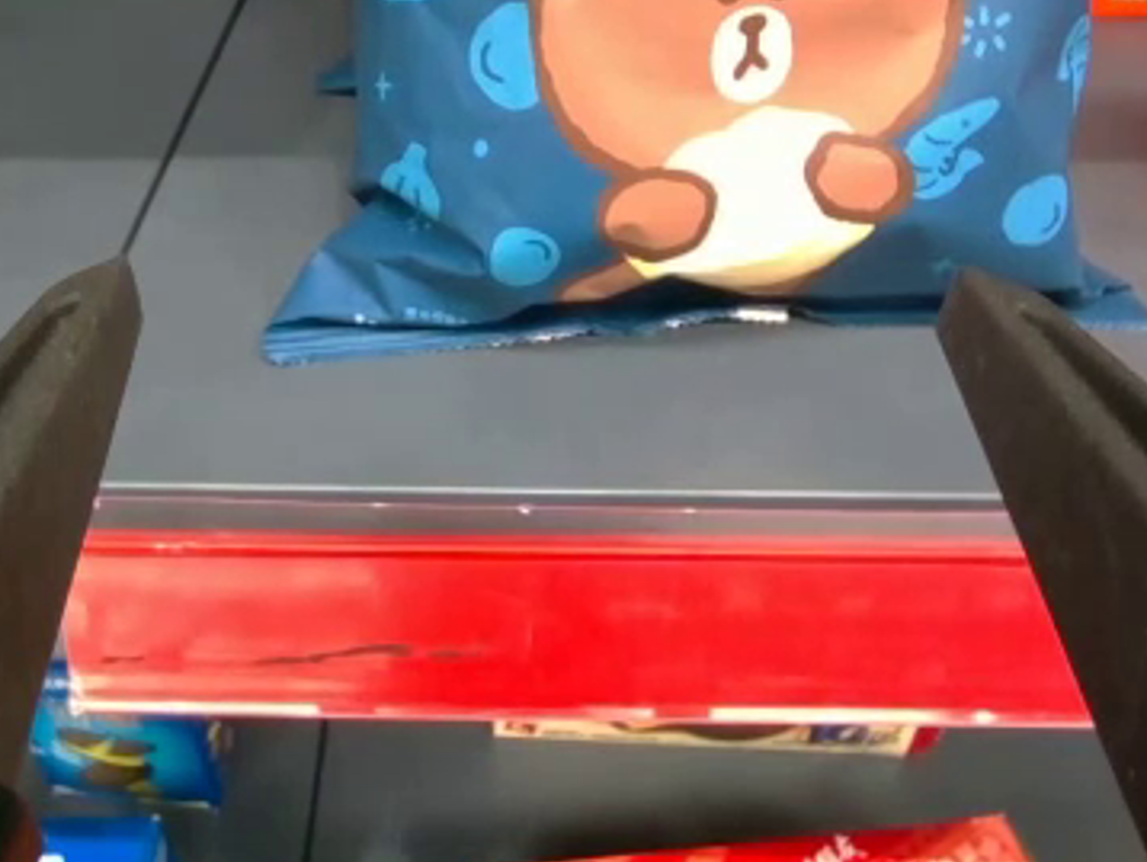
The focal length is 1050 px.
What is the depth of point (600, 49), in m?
0.21
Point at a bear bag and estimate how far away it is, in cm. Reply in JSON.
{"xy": [738, 43], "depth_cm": 20.8}
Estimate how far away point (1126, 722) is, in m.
0.09
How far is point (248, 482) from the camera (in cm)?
22.2
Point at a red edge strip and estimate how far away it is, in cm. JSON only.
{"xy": [571, 604], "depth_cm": 21.5}
